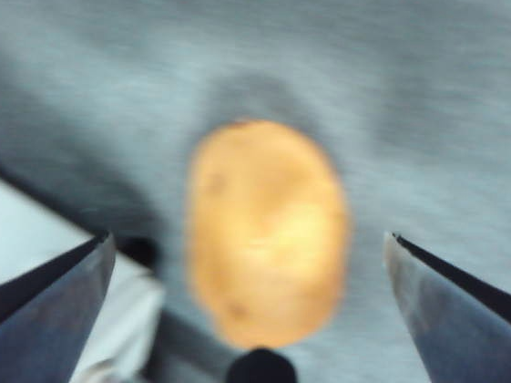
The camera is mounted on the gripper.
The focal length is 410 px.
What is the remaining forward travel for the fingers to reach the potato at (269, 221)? 1.0 centimeters
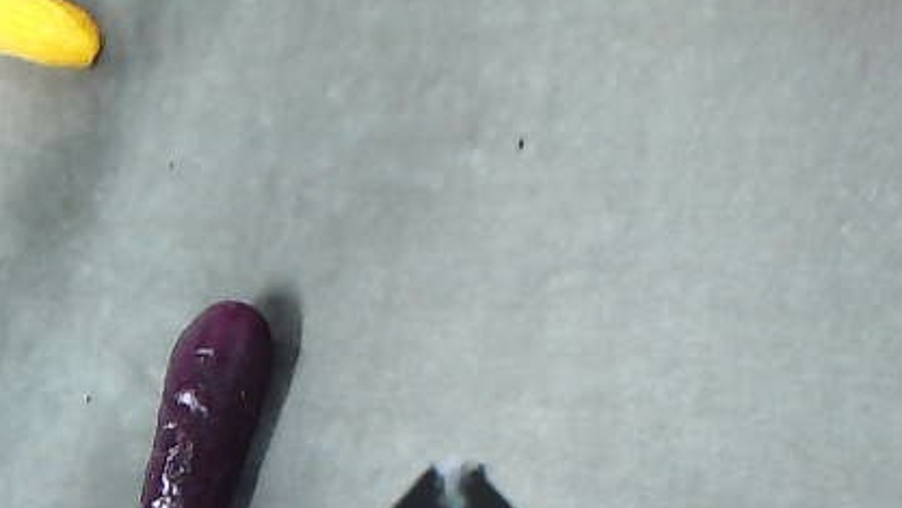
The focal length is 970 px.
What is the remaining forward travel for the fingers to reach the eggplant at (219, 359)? 28.9 centimeters
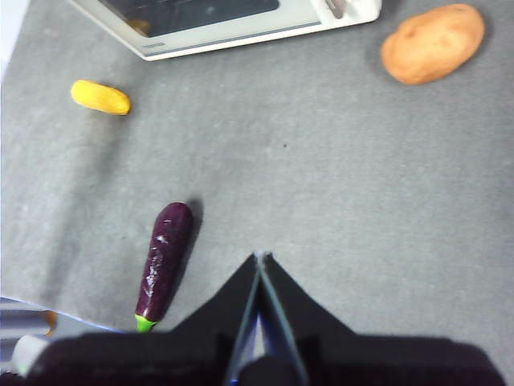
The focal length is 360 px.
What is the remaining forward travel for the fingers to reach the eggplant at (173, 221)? 28.8 centimeters
